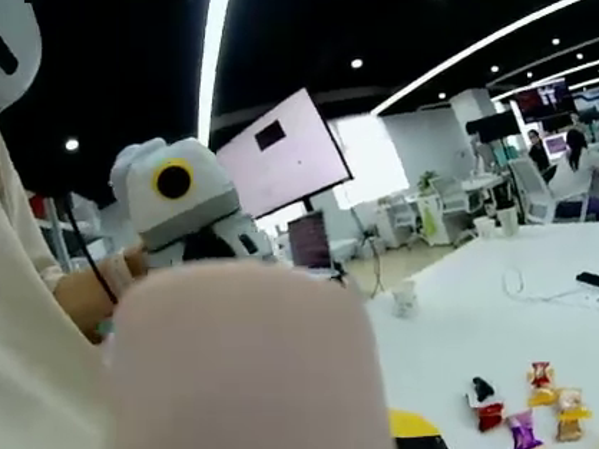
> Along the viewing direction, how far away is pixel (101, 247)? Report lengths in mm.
It's 2976mm away.
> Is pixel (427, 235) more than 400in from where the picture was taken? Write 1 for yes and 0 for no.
0
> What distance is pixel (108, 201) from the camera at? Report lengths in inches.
168.1in.
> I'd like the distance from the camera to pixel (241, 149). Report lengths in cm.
117.2cm, roughly.
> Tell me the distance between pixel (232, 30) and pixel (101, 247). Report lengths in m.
Close to 2.705m.
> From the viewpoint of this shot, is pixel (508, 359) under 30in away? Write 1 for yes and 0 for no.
1
